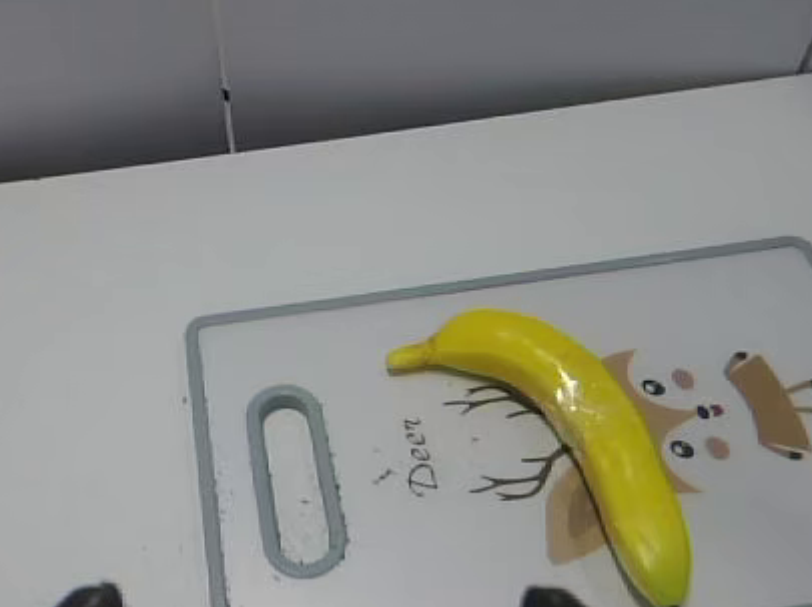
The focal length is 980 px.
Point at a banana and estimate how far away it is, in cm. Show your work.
Position in the image: (526, 353)
Edges: (447, 322), (688, 539)
Size in the image = √((688 − 447)² + (539 − 322)²) = 324 px
Actual size ≈ 16.1 cm
Distance = focal length × actual size ÷ size in the image = 980 × 16.1 ÷ 324 = 48.7 cm
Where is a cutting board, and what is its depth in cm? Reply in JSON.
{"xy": [383, 513], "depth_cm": 48.0}
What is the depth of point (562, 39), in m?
0.637
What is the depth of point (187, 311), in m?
0.574
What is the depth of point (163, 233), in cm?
61.4
